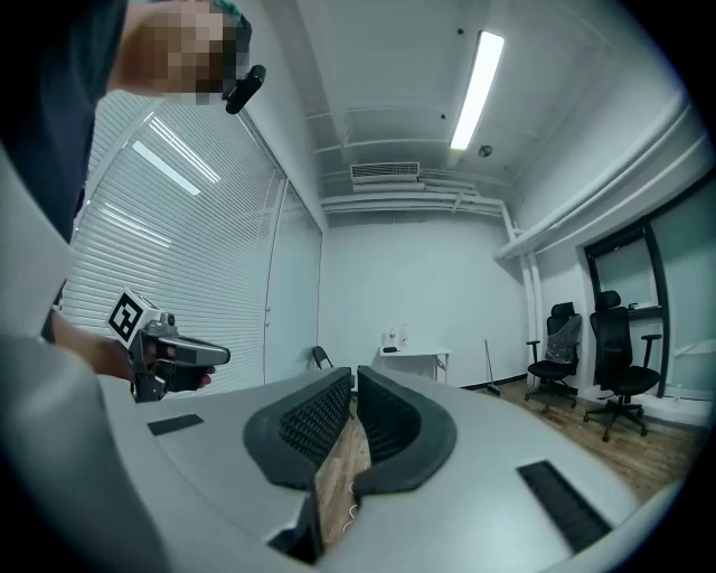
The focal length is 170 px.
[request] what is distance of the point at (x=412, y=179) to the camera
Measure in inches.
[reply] 80.3 in
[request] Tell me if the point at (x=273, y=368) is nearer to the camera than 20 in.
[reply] no
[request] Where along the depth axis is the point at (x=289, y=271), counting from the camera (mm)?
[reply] 1486 mm
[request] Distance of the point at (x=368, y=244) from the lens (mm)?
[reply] 2591 mm
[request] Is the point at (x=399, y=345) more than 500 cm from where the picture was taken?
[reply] no
